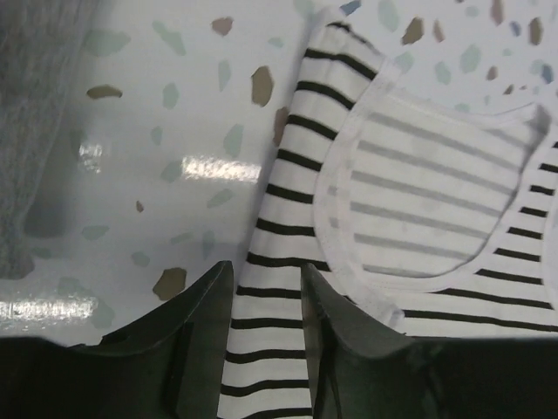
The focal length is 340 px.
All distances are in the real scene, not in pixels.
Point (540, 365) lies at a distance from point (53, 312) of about 183 mm.
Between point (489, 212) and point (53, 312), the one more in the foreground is point (53, 312).
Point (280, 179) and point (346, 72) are 68 mm apart.
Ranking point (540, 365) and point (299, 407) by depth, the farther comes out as point (299, 407).
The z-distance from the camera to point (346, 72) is 183 mm.
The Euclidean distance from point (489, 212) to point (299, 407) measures 191 mm.
